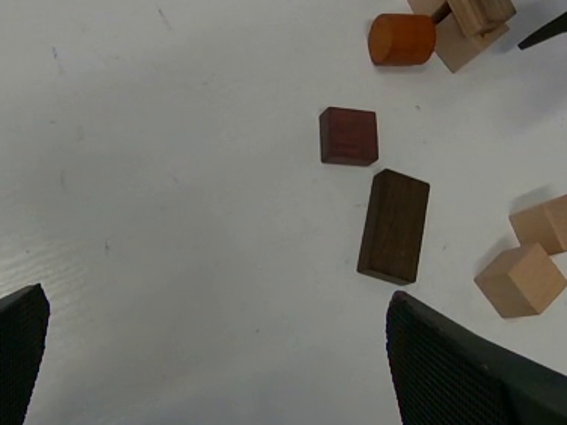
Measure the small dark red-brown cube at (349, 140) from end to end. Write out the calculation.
Physical size ≈ 3.2 cm
Edges: (349, 109), (349, 165)
Size in pixels = 165 − 109 = 56 px
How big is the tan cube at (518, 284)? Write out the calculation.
Physical size ≈ 4.0 cm
Edges: (493, 304), (551, 260)
Size in pixels = √((551 − 493)² + (304 − 260)²) = 73 px
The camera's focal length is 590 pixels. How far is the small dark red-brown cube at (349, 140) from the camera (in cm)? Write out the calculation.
Distance = focal length × physical size ÷ size in pixels = 590 × 3.2 ÷ 56 = 33.7 cm
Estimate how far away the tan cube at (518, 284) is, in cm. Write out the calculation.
Distance = focal length × physical size ÷ size in pixels = 590 × 4.0 ÷ 73 = 32.3 cm
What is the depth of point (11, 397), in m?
0.127
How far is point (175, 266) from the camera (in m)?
0.300
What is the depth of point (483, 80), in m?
0.380
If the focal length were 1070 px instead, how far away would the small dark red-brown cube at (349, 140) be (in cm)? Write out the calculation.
Distance = focal length × physical size ÷ size in pixels = 1070 × 3.2 ÷ 56 = 61.1 cm
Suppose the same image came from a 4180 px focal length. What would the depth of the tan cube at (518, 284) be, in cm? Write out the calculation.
Distance = focal length × physical size ÷ size in pixels = 4180 × 4.0 ÷ 73 = 229.0 cm
